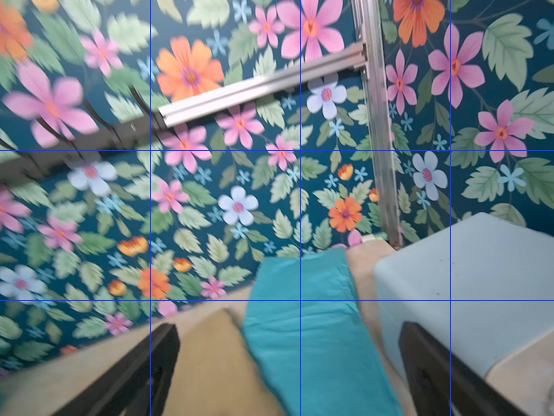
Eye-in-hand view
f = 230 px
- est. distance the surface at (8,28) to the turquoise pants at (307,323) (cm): 64
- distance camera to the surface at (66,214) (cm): 48
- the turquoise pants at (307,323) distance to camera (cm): 38
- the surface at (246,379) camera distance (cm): 32
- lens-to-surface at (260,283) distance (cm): 50
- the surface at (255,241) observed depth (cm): 55
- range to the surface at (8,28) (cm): 36
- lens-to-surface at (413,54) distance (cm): 36
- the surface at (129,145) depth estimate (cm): 44
